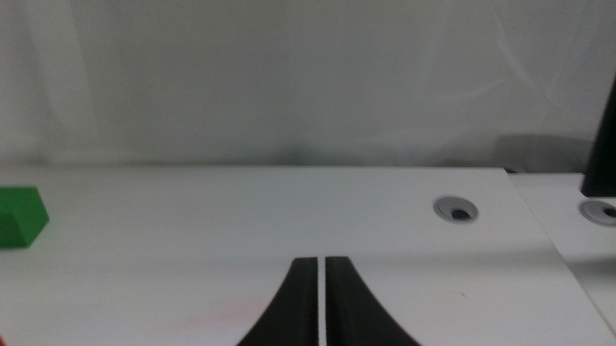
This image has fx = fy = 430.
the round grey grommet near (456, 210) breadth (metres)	0.057
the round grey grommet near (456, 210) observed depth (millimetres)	571
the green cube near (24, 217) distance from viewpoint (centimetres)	50.0
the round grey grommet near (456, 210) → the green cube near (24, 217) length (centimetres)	52.4
